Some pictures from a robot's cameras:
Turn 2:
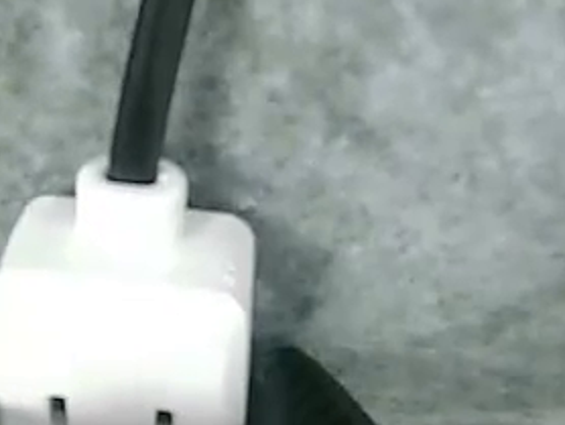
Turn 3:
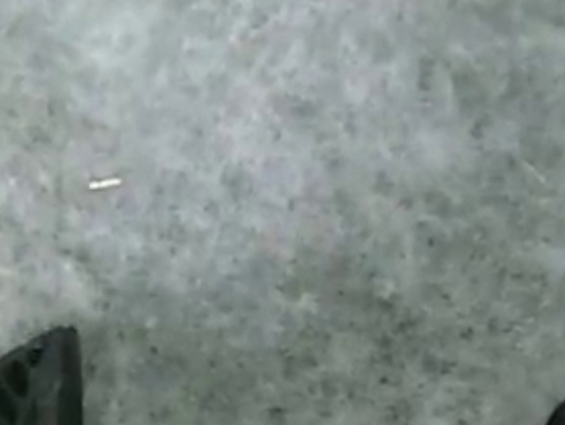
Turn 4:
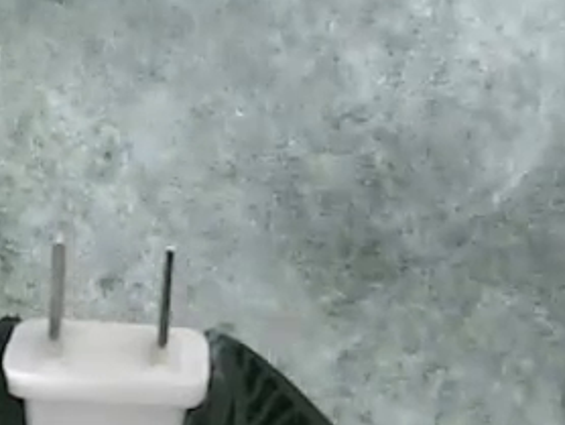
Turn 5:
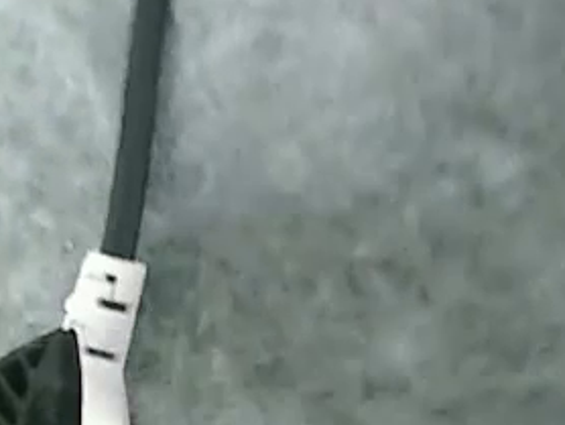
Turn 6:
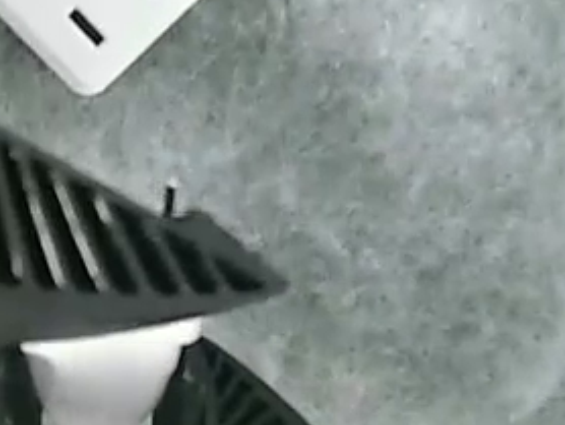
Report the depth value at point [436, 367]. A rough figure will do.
200 mm
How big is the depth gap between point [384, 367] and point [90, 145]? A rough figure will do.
27 mm
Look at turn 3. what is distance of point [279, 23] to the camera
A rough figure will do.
126 mm
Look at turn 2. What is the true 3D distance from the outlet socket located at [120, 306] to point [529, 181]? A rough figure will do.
46 mm
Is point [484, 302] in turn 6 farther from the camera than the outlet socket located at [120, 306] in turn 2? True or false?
true
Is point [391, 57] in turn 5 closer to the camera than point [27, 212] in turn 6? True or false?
false
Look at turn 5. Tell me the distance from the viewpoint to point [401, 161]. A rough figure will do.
148 mm
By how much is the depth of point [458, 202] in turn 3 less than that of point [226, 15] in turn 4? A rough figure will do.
34 mm
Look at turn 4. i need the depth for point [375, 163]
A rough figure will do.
187 mm
